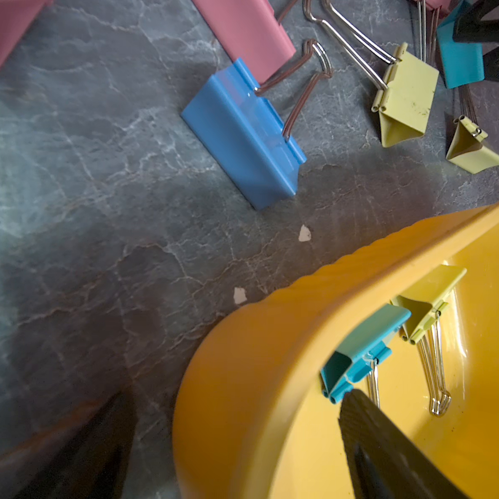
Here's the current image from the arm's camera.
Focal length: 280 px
Input: For an arm entering from the right edge of the camera's view, which of the yellow binder clip at x=469, y=154 or the blue clip at x=363, y=348 is first in line?
Output: the yellow binder clip
Input: If a sonar at the camera pinged, whose echo would come back last, the yellow binder clip at x=469, y=154 or the pink clip at x=239, y=15?
Output: the yellow binder clip
Input: If the image were displayed upside down on a monitor, which of the yellow binder clip at x=469, y=154 or the pink clip at x=239, y=15 would a viewer see further down the screen?
Output: the pink clip
Input: Pulled directly away from the camera, would the yellow binder clip at x=469, y=154 lead the way ahead of the blue clip at x=363, y=348?
Output: yes
Input: With y pointing up, when moving the mouse from the yellow binder clip at x=469, y=154 to the pink clip at x=239, y=15, is the vertical offset positive or negative?
Output: positive
Input: Is the gripper's right side, from the camera's view, the side facing the yellow binder clip at x=469, y=154?
Output: yes
